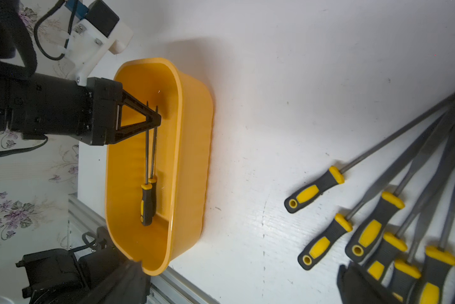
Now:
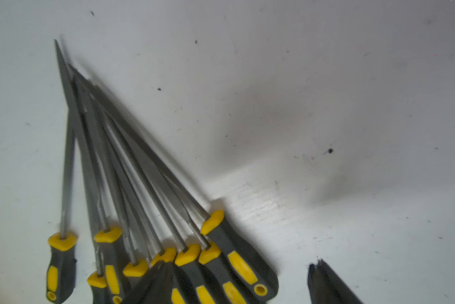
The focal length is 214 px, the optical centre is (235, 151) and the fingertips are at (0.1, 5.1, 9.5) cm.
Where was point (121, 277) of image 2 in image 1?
[380, 238]
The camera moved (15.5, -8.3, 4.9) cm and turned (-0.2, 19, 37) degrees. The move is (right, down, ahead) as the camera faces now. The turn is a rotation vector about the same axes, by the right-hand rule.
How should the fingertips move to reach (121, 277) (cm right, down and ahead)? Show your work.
Same point in image 1: (380, 238)
Lens distortion: small
Without the rotation = (380, 238) rotated by (0.2, -19, -37) degrees = (314, 155)
Disparity in x = 314 - 121 = 193 px
Pixels from centre = 314 - 235 = 79 px
Depth = (focal length × move right - pixels from centre × move ahead) / disparity = (214 × 15.5 - 79 × 4.9) / 193 = (3317 - 387.1) / 193 = 2929.9 / 193 = 15.2 cm
Right of the camera ≈ -8.1 cm
Down from the camera ≈ 8.4 cm
Offset = (right, down, depth) - fingertips = (-8.1, 8.4, 15.2) - (0.1, 5.1, 9.5) = (-8.2, 3.3, 5.7) cm
Would the fingertips close on that exact spot? no
